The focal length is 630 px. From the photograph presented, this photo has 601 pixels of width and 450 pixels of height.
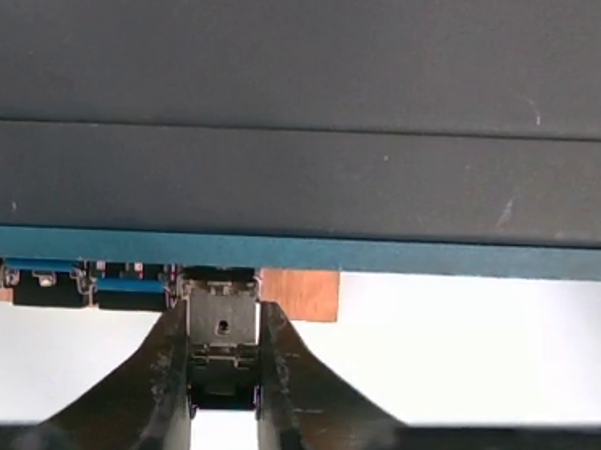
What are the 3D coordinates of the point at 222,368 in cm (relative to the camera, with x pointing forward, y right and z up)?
(12.1, -1.5, -2.8)

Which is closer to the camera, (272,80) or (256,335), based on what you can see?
(272,80)

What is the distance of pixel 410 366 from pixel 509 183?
0.332 m

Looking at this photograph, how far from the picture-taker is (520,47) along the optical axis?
9.7cm

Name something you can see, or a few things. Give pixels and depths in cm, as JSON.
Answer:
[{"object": "switch", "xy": [229, 8], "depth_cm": 9.4}, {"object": "small metal plug", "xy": [224, 329], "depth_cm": 12.3}]

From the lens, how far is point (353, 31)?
0.095 metres

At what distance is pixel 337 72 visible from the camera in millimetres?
95

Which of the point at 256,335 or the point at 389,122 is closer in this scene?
the point at 389,122

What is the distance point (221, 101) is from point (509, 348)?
1.215 ft

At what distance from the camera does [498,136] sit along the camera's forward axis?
0.096 metres

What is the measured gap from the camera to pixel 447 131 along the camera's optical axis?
0.096 m

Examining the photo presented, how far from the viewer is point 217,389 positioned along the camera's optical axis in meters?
0.122

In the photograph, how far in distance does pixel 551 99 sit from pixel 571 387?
0.375 meters

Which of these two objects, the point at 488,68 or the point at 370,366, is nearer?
the point at 488,68

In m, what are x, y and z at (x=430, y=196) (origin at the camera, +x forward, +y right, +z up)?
(0.095, 0.019, 0.004)

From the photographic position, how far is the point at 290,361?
0.336ft

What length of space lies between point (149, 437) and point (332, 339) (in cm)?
34.2

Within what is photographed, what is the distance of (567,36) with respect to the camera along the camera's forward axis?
9.7 cm
